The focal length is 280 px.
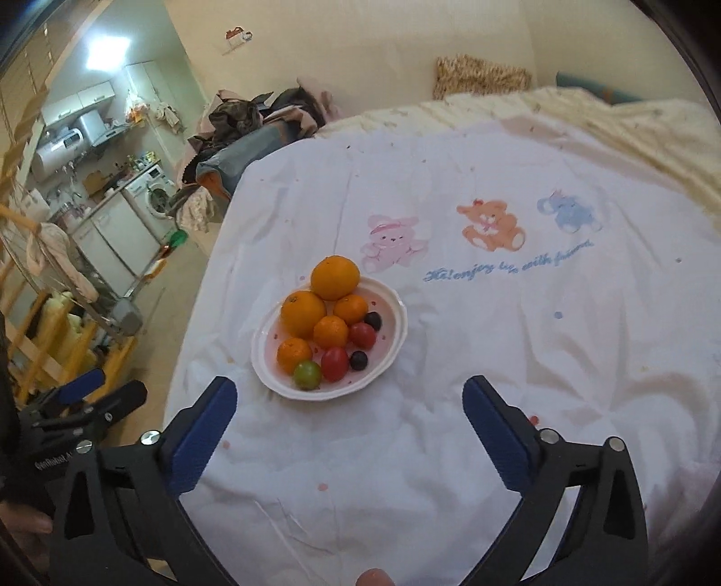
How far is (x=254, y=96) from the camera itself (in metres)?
1.268

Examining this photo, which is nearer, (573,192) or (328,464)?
(328,464)

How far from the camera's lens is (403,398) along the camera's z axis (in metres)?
0.267

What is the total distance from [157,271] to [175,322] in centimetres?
100.5

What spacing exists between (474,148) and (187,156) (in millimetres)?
896

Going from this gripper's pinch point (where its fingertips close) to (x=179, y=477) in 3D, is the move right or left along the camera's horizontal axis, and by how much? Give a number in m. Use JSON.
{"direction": "left", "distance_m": 0.050}

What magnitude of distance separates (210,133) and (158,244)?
2.016m

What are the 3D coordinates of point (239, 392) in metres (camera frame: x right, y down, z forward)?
(-0.137, 0.115, 0.314)

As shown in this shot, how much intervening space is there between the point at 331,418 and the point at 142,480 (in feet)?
0.800

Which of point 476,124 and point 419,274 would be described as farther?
point 476,124

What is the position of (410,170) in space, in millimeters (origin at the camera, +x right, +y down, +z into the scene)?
(141, -299, 583)

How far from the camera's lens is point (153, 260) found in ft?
7.101

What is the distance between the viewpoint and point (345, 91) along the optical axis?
1.238m

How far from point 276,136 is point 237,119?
15.9cm

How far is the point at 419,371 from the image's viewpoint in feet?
0.922

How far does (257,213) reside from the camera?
552mm

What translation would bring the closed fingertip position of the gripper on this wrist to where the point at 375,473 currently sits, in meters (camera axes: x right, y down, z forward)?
(0.022, 0.119, 0.084)

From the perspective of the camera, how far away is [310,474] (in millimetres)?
226

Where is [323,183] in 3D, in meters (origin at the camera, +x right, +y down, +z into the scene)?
(-0.063, -0.280, 0.630)

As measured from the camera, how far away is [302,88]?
3.628 feet

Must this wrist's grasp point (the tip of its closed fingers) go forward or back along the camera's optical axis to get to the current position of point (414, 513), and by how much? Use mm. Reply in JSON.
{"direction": "forward", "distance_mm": 41}

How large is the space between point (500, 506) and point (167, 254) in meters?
2.822

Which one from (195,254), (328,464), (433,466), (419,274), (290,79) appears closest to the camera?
(433,466)

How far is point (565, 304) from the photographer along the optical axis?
254mm

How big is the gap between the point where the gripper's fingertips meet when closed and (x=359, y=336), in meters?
0.186

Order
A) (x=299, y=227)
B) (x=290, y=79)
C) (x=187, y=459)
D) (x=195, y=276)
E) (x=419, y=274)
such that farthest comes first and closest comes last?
(x=195, y=276) → (x=290, y=79) → (x=299, y=227) → (x=419, y=274) → (x=187, y=459)

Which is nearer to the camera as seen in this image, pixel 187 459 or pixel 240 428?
pixel 187 459
